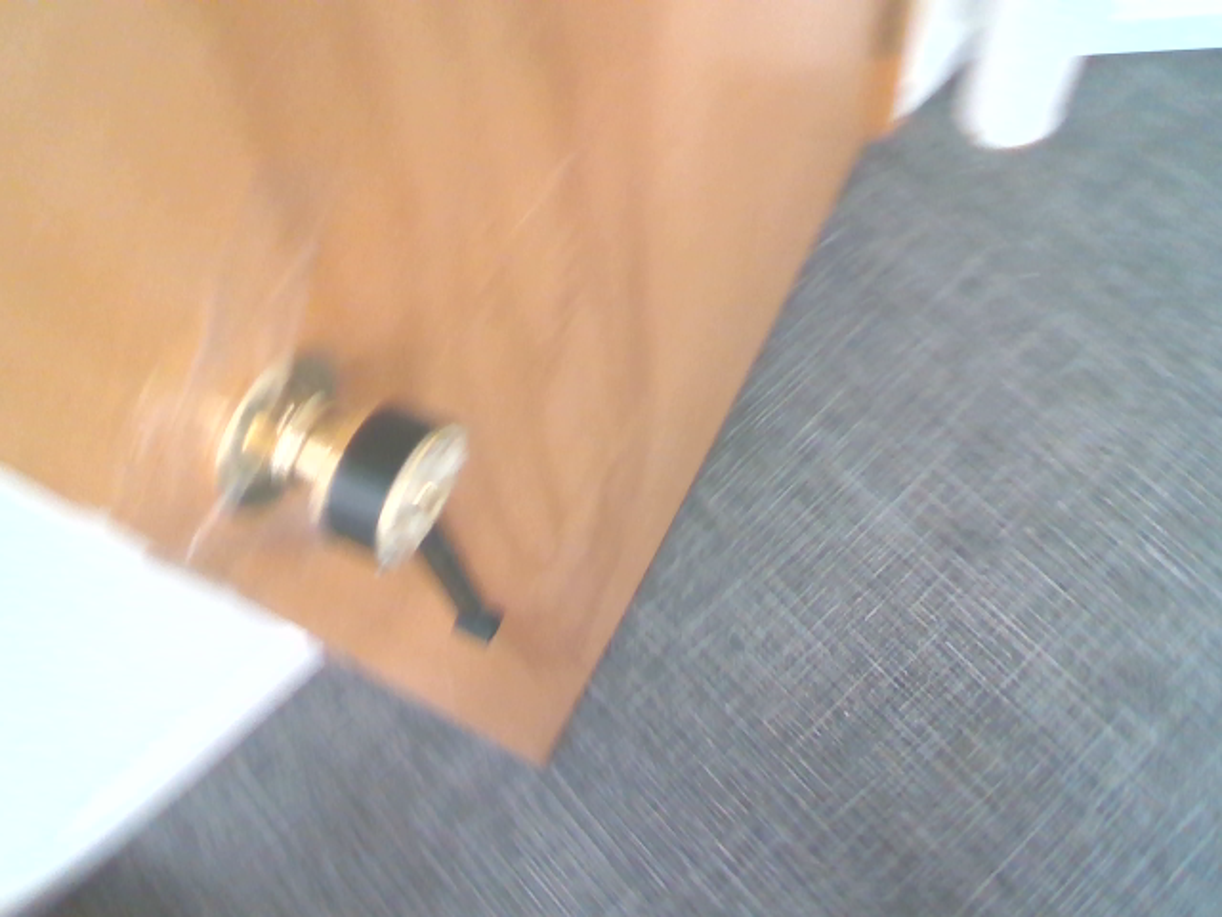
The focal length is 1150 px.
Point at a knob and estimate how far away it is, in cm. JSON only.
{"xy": [379, 472], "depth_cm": 37.9}
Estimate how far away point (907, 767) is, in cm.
125.0
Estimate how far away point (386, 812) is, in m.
1.257
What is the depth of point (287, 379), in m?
0.388
